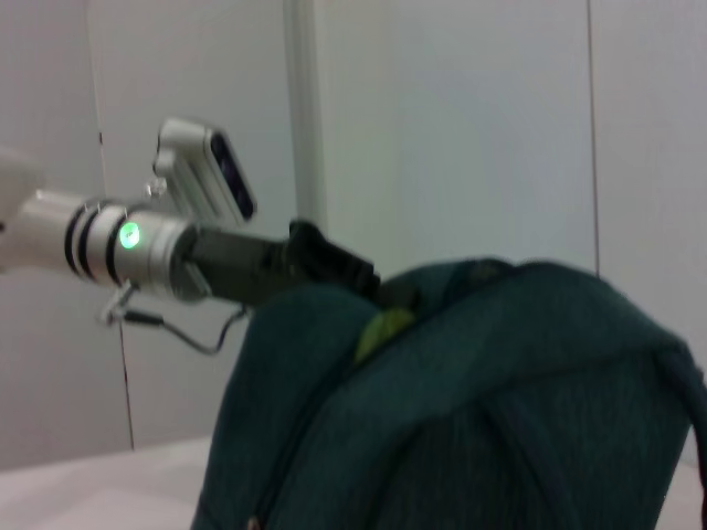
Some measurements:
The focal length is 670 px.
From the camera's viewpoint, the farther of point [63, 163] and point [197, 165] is point [63, 163].
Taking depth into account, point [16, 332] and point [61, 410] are 0.6 ft apart.
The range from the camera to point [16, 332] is 4.5 ft.
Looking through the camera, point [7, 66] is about 4.2 ft away.
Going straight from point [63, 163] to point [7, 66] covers 0.7 ft.
